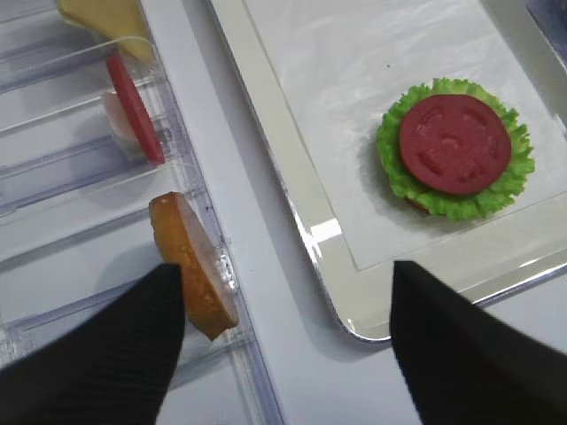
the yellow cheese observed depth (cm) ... 33
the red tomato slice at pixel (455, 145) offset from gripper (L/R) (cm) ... right: 13
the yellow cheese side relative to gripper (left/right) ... left
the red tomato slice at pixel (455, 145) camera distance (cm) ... 33
